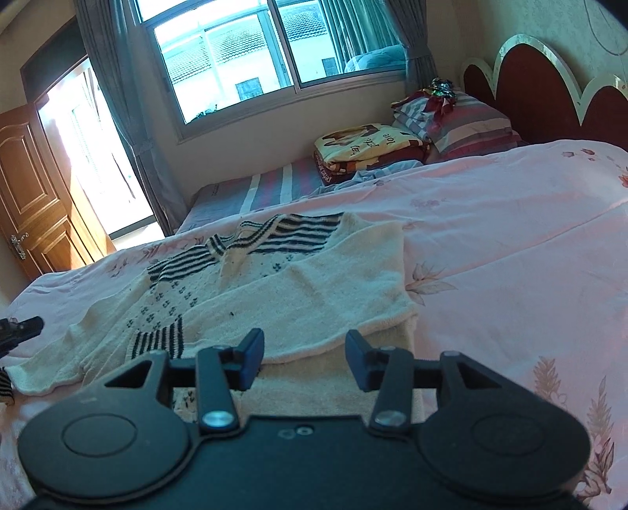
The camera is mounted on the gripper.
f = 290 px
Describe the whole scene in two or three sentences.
A cream sweater with dark striped and patterned details lies partly folded on a bed with a pink floral cover, with a black gripper in the foreground. Behind it, folded bedding is stacked on a striped surface beneath a window with curtains. A brown door stands open on the left, and a dark red headboard with a pale scalloped edge is on the right.
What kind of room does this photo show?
It shows a bedroom.
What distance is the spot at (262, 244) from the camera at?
42.4 centimetres
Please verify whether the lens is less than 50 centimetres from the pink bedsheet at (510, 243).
Yes
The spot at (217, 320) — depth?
30.9 centimetres
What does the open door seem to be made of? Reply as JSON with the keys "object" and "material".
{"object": "open door", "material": "wood"}
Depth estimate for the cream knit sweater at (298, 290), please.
31.5 centimetres
